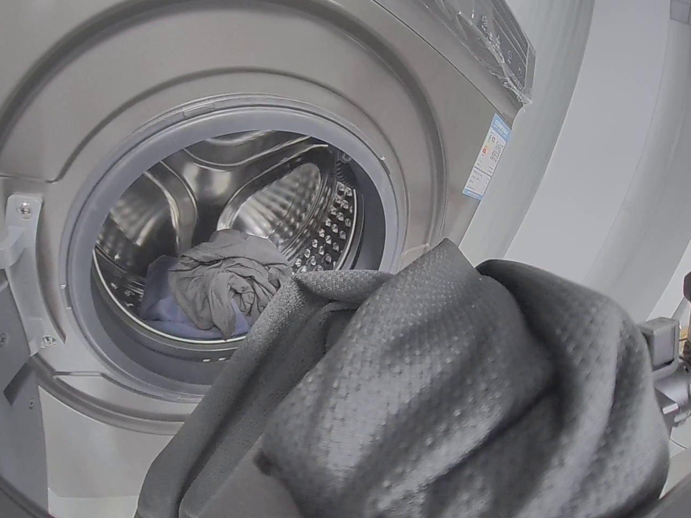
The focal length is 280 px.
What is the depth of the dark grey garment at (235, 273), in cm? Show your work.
Physical size ≈ 16.5 cm
Endpoints: (184, 313), (273, 244)
Apparent size = √((273 - 184)² + (313 - 244)²) = 113 px
Depth = focal length · physical size / apparent size = 280 · 16.5 / 113 = 40.9 cm
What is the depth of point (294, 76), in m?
0.181
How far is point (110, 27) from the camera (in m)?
0.105
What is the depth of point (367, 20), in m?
0.177
